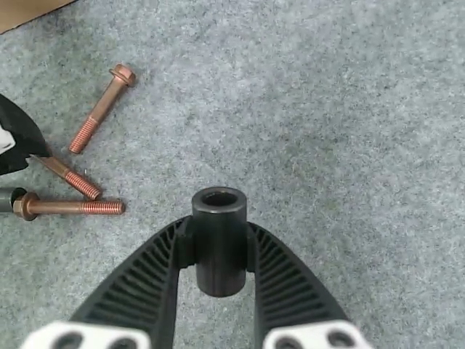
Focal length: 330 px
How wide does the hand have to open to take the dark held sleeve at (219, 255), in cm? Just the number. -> 2.6
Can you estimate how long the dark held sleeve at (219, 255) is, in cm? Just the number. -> 4.2
